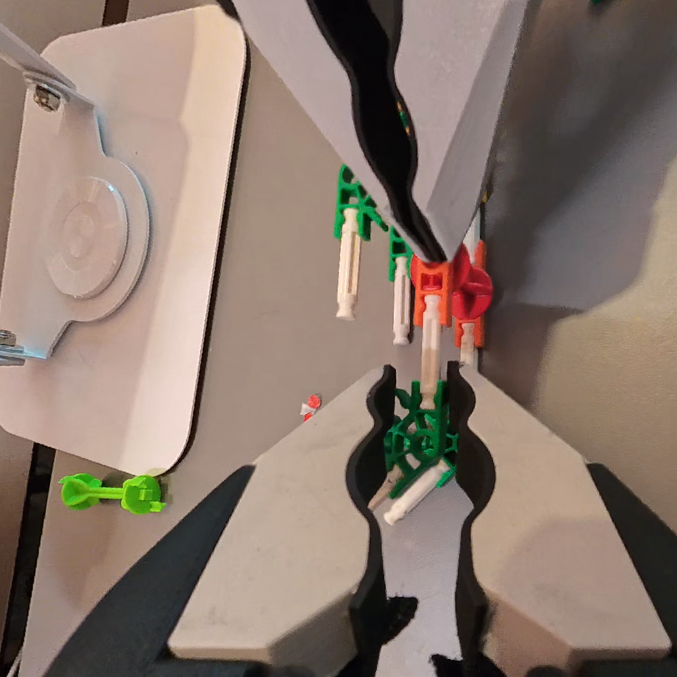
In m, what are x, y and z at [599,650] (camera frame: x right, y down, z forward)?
(0.034, 0.040, 0.051)

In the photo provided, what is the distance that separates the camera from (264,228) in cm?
23.9

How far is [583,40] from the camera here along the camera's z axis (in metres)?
0.17

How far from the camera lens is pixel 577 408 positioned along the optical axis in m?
0.15

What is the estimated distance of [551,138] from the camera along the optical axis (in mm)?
172

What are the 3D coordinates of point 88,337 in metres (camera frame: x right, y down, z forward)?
(-0.127, 0.005, 0.290)

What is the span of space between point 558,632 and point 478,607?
0.038ft

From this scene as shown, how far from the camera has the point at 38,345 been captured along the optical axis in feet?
1.00

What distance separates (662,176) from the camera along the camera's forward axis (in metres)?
0.15

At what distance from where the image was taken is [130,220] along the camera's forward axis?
27.7 centimetres

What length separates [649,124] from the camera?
0.507 feet

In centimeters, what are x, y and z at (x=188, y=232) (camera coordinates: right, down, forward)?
(-6.6, -4.5, 25.9)

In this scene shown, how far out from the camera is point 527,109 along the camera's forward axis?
0.587 feet
